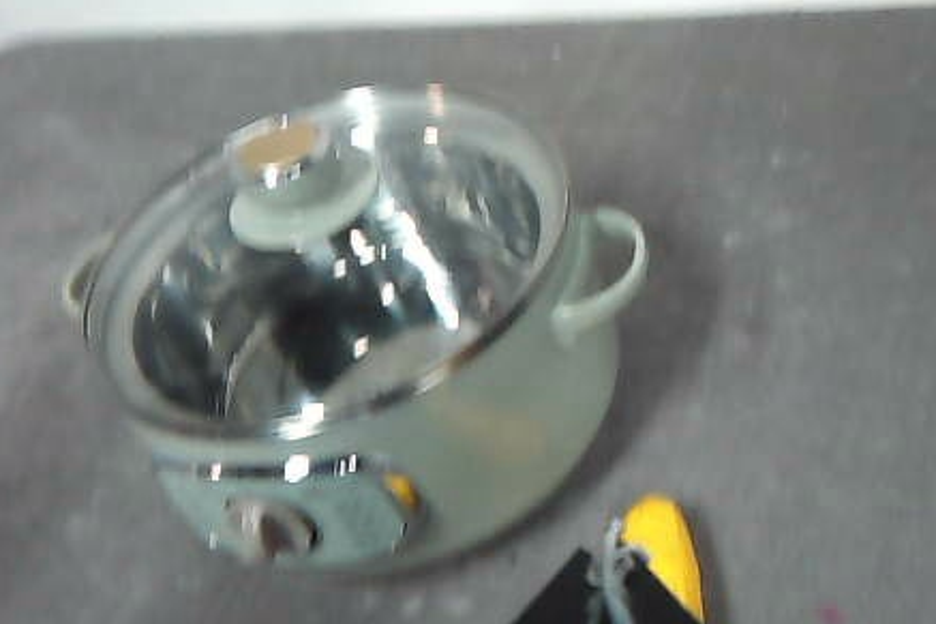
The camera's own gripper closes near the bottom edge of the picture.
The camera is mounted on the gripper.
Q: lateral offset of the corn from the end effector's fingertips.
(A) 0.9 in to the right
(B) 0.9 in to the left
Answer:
A
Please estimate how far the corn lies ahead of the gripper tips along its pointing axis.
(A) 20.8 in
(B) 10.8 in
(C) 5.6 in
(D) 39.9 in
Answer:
B
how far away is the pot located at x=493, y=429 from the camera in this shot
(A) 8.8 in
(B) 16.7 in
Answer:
B
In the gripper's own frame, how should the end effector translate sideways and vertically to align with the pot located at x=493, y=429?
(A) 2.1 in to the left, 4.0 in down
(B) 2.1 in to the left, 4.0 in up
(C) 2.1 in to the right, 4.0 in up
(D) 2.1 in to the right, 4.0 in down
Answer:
A
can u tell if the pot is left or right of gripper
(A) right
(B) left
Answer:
B
